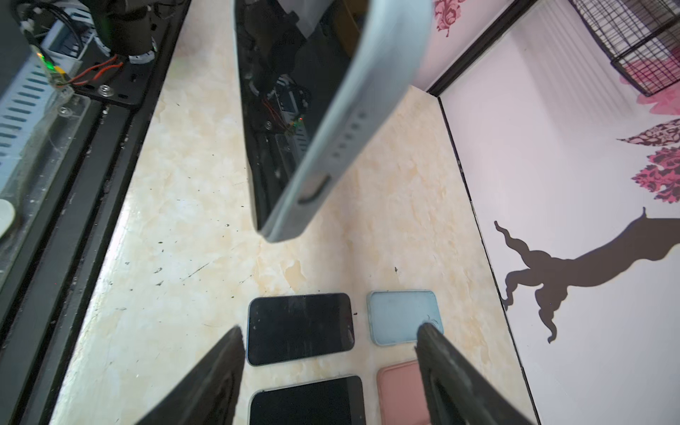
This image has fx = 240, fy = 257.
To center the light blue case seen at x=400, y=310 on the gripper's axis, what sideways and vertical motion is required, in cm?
11.4cm right; 24.1cm down
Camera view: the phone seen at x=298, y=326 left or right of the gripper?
Left
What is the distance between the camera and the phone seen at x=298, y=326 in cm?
Roughly 31.5cm
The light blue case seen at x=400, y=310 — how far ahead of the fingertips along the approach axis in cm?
Roughly 22.3cm
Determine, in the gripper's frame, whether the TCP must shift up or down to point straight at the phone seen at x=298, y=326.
Down
